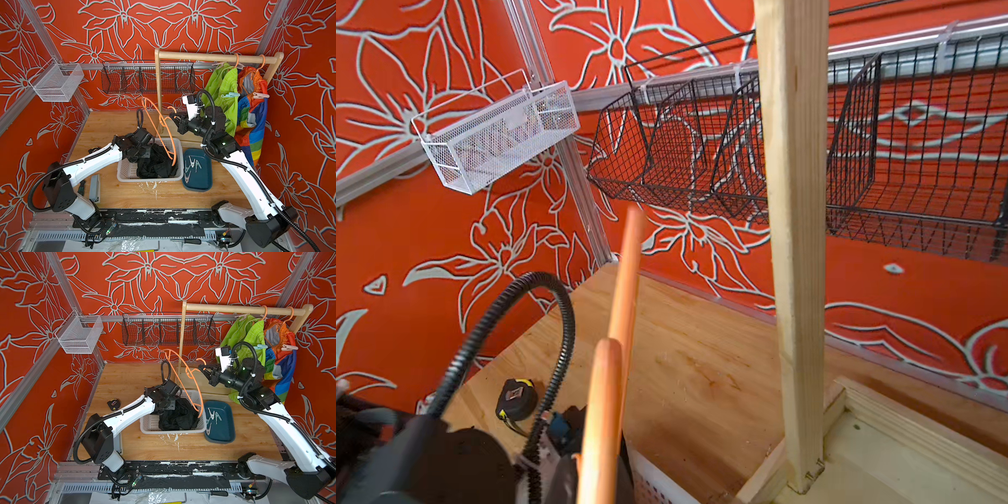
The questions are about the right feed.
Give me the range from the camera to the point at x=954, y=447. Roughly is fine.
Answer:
It's 0.46 m away.
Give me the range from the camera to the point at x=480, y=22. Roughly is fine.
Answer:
It's 0.66 m away.
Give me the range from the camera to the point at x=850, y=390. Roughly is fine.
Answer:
It's 0.52 m away.
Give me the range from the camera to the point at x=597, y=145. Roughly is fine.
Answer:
It's 0.79 m away.
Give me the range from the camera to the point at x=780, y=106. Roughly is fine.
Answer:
It's 0.24 m away.
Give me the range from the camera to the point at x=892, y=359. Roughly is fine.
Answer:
It's 0.62 m away.
